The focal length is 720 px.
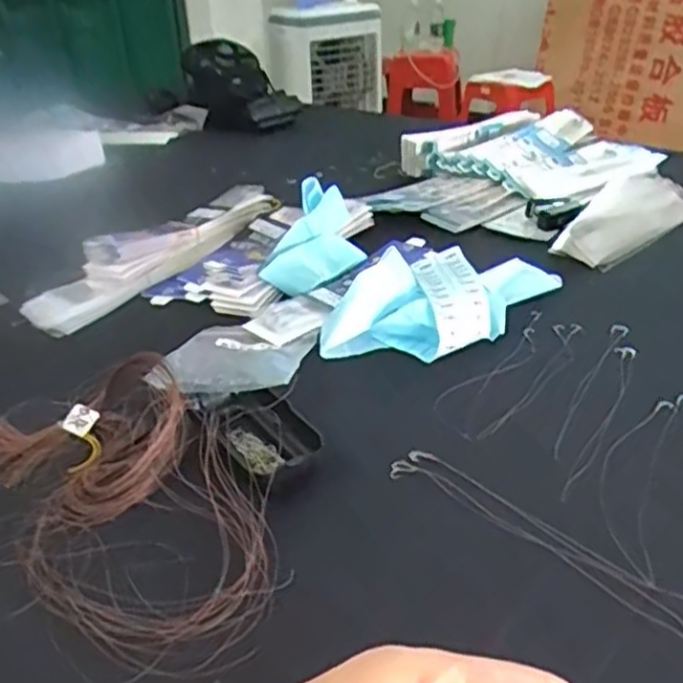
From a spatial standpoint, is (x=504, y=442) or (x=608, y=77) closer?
(x=504, y=442)

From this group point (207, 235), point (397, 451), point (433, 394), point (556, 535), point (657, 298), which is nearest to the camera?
point (556, 535)

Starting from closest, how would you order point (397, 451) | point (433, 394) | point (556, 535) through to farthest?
point (556, 535)
point (397, 451)
point (433, 394)

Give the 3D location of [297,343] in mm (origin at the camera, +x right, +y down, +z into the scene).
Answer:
(-34, 2, 554)

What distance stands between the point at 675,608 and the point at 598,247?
1.314ft

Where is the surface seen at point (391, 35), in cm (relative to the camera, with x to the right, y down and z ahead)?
(16.5, -100.6, 237.8)

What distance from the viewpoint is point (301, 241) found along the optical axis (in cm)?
65.4

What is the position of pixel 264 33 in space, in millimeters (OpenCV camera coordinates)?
(-231, -926, 2167)

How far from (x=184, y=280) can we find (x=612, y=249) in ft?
1.29

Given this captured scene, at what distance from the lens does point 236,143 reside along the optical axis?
3.761ft

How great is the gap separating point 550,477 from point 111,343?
0.40 meters

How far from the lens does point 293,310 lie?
0.60m

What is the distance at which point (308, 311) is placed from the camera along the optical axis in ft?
1.98

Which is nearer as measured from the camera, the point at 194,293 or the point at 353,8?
the point at 194,293

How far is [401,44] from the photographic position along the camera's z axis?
2.44 metres

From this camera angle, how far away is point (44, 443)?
47.0 centimetres

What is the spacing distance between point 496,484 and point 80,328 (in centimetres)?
37.4

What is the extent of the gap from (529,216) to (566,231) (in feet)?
0.22

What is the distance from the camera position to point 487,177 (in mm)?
802

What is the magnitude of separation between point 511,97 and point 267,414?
7.057 feet

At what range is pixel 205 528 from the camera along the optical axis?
407 millimetres

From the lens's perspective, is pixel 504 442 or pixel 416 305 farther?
pixel 416 305

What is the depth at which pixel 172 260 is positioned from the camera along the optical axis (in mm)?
649
